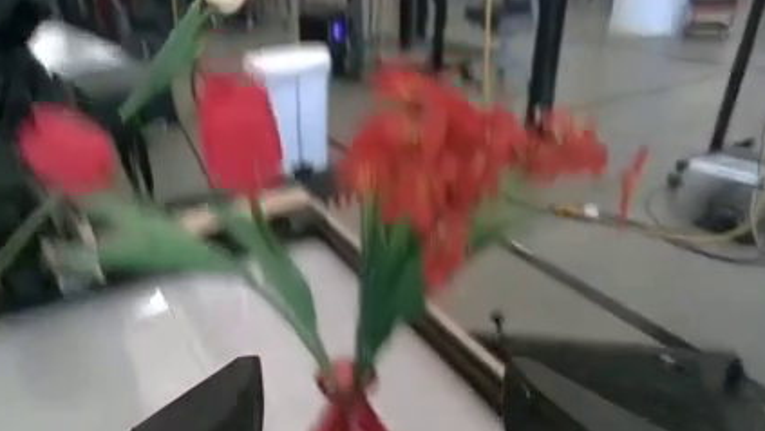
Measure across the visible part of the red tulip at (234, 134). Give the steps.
Real size ~ 2.8 cm
Edges: (201, 138), (277, 131)
Size in the image = sqrt((277 - 201)**2 + (138 - 131)**2) = 76 px
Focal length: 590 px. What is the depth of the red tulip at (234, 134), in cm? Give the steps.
Depth = focal length * real size / size in the image = 590 * 2.8 / 76 = 21.7 cm
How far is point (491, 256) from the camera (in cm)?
238.0
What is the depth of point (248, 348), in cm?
60.3
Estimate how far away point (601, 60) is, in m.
4.617
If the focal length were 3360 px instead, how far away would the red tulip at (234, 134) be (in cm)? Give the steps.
Depth = focal length * real size / size in the image = 3360 * 2.8 / 76 = 123.8 cm
